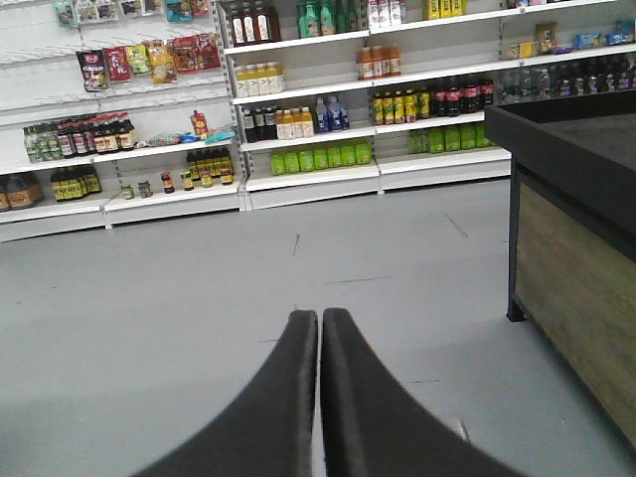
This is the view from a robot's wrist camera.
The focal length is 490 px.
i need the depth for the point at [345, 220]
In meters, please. 2.78 m
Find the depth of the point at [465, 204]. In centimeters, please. 289 cm
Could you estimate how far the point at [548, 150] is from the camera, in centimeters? 118 cm
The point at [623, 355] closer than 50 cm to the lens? no
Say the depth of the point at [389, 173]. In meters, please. 3.19 m
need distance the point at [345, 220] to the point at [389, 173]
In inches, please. 24 in
